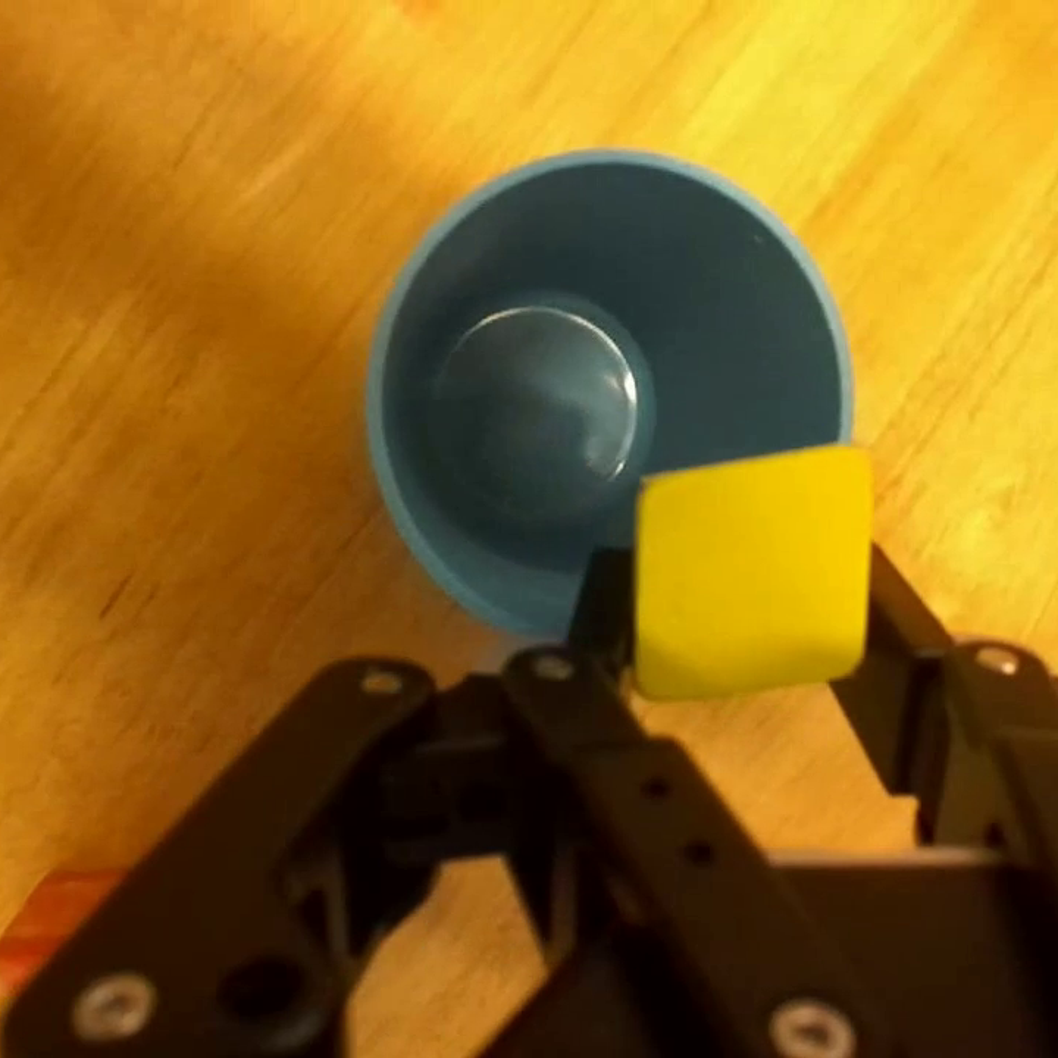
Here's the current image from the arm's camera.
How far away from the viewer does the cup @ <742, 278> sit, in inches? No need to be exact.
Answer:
~7 in
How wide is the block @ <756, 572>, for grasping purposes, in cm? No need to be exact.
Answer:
~3 cm
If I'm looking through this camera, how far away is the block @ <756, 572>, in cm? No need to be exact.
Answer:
~14 cm
